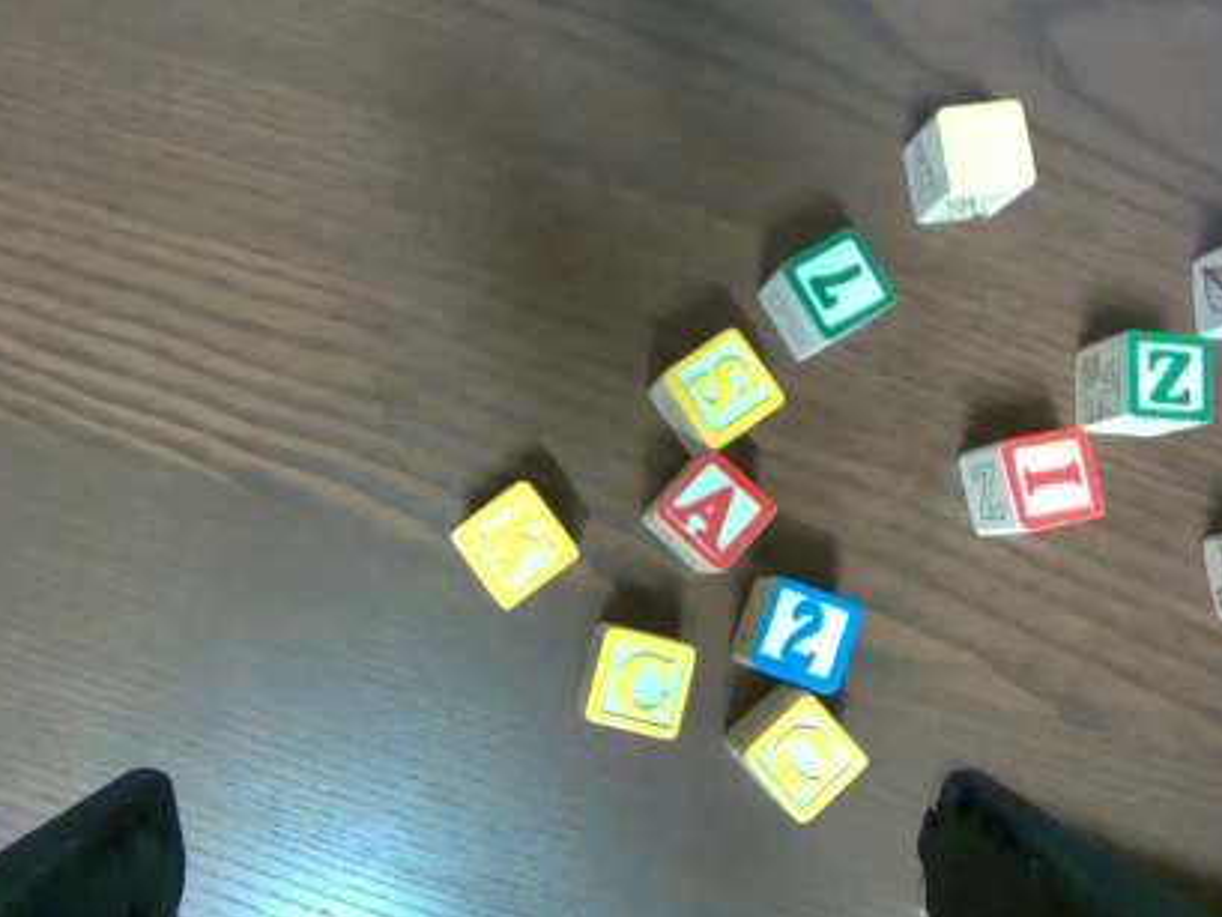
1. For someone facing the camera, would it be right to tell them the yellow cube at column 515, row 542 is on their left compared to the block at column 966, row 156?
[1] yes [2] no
2
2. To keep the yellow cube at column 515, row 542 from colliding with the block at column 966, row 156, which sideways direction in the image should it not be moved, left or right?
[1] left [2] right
2
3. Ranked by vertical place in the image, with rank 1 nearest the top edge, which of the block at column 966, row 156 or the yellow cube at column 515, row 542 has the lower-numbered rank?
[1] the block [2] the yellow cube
1
